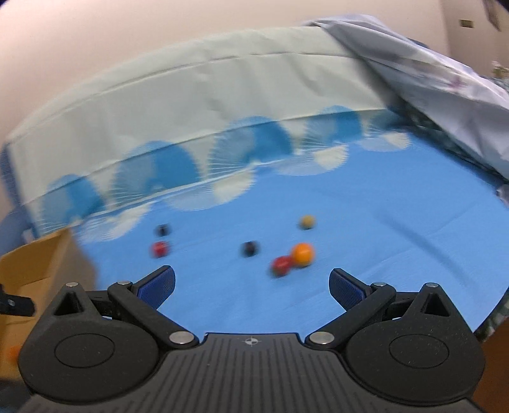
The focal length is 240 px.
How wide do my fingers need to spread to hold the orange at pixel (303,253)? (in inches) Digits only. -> 1.4
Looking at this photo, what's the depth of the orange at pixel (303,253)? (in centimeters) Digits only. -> 36.0
